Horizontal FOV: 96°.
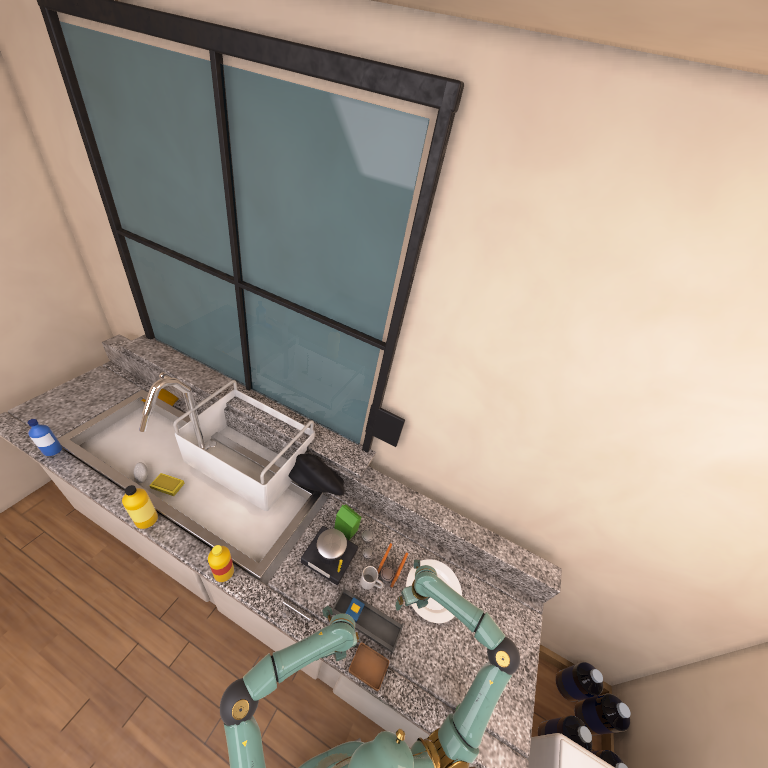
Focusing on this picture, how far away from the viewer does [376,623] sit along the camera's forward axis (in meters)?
1.432

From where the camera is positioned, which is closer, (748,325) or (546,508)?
(748,325)

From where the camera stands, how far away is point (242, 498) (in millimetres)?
1785

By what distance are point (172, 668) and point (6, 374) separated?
1913mm

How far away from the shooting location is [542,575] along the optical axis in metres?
1.565

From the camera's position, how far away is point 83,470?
5.555 ft

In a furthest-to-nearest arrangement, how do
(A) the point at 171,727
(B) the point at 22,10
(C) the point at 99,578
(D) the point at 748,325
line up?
1. (C) the point at 99,578
2. (A) the point at 171,727
3. (B) the point at 22,10
4. (D) the point at 748,325

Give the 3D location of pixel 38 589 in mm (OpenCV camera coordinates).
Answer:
(-2029, 1207, 2033)

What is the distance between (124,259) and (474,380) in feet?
6.382

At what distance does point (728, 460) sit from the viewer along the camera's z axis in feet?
3.637

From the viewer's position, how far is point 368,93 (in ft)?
3.261

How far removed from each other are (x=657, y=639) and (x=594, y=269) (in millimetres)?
1901

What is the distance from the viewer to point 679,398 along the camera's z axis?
1.072 metres

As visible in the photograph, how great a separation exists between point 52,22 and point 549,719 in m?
4.026

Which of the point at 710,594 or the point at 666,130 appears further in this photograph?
the point at 710,594

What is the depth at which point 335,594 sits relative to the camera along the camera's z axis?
4.896 ft

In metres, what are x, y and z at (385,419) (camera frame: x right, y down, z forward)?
(0.007, 0.170, 1.659)

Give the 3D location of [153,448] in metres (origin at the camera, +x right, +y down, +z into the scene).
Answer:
(-1.268, 0.355, 1.904)

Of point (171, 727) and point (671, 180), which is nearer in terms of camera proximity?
point (671, 180)

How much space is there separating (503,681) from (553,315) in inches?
42.68

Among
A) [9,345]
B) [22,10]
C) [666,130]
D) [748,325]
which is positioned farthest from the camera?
[9,345]

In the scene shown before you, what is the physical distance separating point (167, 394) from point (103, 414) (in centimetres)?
32.0

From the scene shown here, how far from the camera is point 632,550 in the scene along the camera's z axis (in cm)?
147.7
